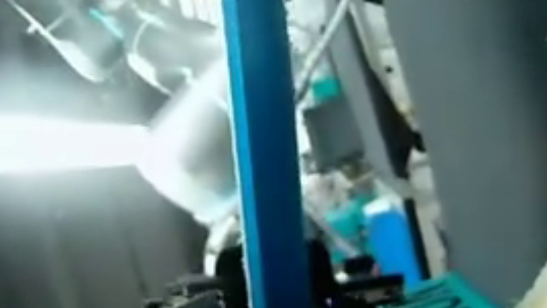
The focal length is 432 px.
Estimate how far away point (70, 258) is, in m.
3.223
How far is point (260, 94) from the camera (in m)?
0.077
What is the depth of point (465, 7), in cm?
31.6
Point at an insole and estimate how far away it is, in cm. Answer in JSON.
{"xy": [254, 154], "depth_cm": 7.9}
